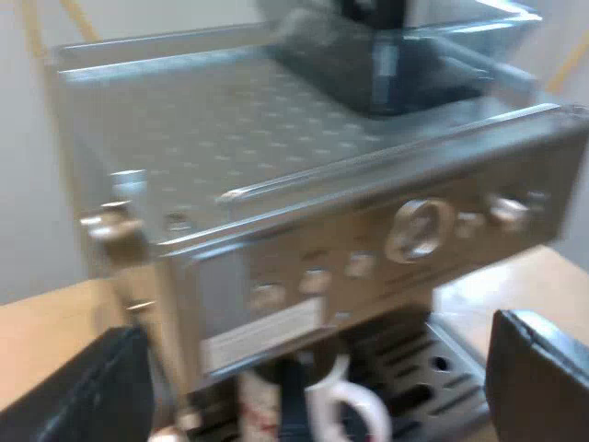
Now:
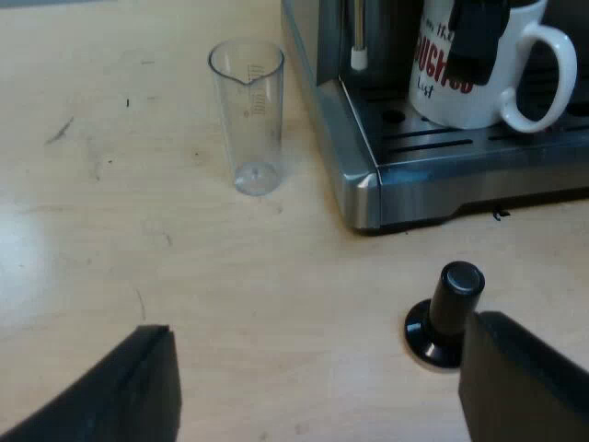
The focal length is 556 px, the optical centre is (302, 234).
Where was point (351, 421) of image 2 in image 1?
out of view
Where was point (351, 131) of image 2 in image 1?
out of view
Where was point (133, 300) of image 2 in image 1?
out of view
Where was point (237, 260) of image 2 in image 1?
out of view
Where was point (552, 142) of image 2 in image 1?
out of view
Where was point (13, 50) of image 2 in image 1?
out of view
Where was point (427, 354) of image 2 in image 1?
out of view
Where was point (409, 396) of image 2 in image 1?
out of view
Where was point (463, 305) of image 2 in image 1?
out of view
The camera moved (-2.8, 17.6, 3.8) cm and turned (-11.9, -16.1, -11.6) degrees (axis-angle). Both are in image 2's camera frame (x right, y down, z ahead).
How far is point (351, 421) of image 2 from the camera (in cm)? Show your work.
Match in image 1: out of view, so can't triangulate
Depth by eye ≈ 33.3 cm
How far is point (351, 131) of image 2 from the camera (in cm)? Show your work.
Match in image 1: out of view, so can't triangulate
Depth by eye ≈ 42.4 cm
